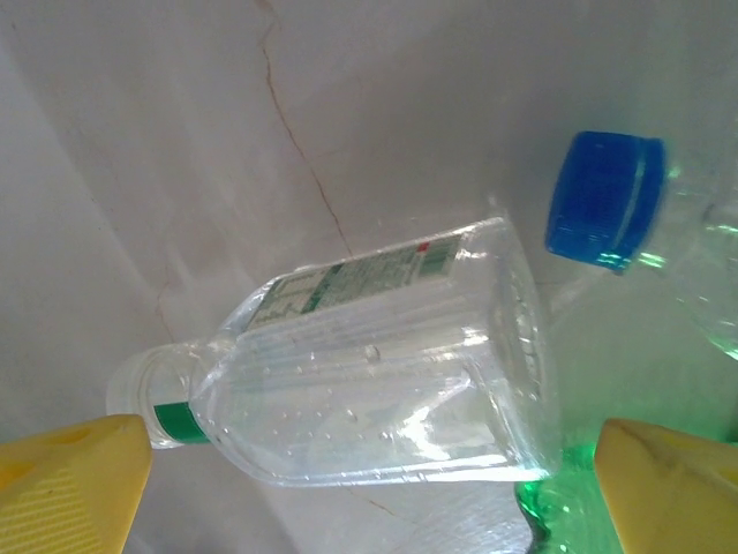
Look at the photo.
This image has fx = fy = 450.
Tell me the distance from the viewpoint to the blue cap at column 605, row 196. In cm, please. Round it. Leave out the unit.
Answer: 9
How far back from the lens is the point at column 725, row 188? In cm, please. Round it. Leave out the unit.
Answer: 12
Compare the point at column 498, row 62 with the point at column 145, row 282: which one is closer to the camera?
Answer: point at column 498, row 62
